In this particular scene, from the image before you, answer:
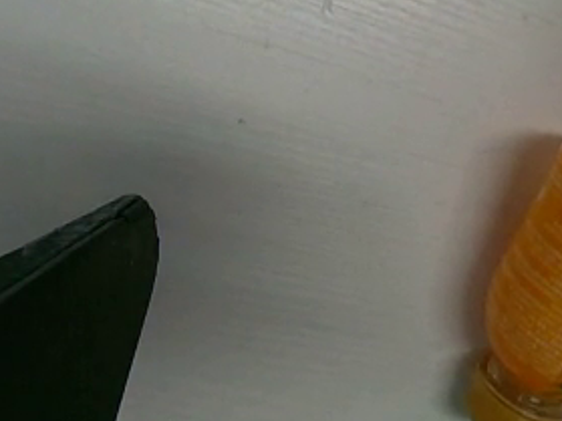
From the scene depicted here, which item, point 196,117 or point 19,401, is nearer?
point 19,401

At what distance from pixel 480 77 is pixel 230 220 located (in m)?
0.109

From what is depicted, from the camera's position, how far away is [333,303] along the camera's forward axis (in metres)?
0.312

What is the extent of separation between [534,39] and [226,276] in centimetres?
14.9

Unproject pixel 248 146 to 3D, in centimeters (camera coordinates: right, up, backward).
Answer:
(-1.1, 2.4, -29.0)

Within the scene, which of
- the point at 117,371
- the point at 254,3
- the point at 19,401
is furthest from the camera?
the point at 254,3

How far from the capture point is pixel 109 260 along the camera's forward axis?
0.439 ft

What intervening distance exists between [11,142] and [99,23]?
0.049 metres

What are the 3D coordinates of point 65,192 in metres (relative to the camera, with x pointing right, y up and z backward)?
(-0.072, 0.007, -0.284)

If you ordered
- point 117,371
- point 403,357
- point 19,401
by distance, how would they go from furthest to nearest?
point 403,357 → point 117,371 → point 19,401

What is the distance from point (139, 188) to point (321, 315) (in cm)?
8.5

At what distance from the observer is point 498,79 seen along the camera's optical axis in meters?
0.298

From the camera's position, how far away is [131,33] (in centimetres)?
27.2

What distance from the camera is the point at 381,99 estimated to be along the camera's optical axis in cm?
29.2

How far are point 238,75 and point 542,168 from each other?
128mm

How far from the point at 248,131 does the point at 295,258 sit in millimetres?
52

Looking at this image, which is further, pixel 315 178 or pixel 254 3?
pixel 315 178

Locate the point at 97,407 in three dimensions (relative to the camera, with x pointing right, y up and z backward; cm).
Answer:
(-2.8, -3.0, -13.3)

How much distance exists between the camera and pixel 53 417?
4.61 inches

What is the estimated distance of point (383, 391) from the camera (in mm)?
327

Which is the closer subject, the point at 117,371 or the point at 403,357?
the point at 117,371

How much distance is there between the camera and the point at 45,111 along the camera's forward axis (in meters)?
0.276

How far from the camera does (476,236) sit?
0.315 m
